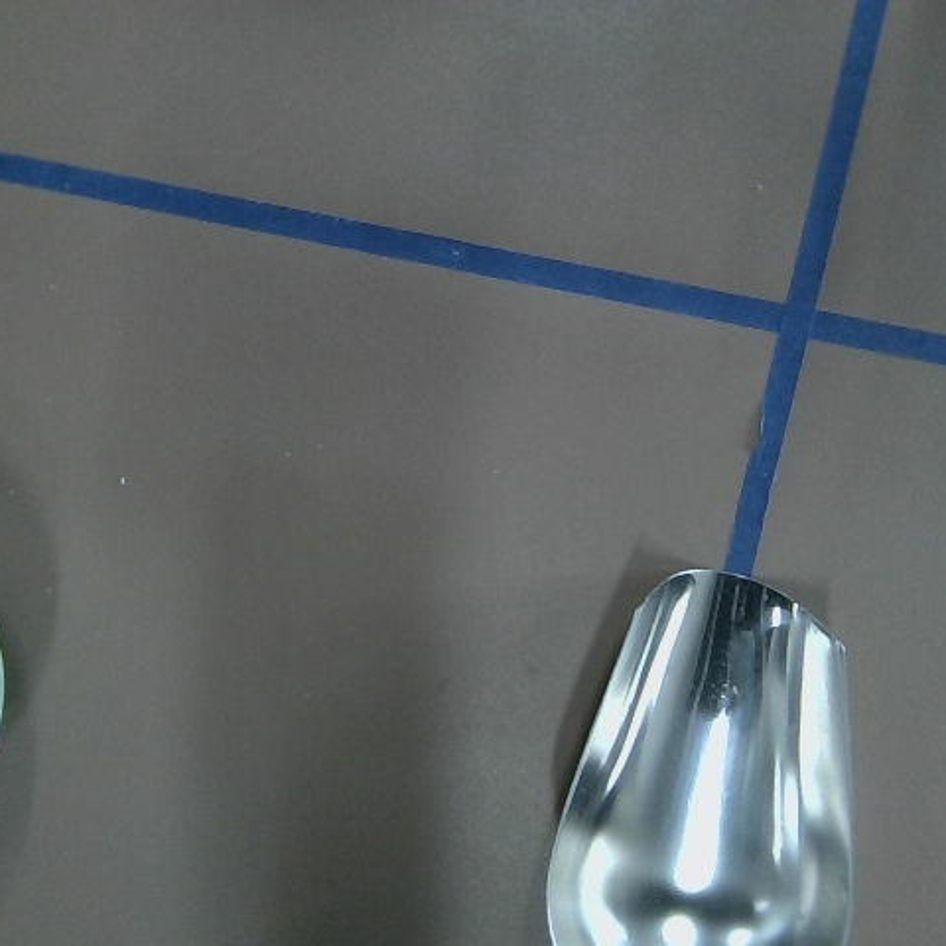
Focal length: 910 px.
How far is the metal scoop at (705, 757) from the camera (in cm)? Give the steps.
True size ≈ 9.1 cm
Endpoints: (582, 757), (850, 757)
Size in the image = 850 − 582 = 268 px
Depth = focal length × true size ÷ size in the image = 910 × 9.1 ÷ 268 = 30.9 cm
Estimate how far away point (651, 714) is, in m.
0.306
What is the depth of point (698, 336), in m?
0.313
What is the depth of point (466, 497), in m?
0.322
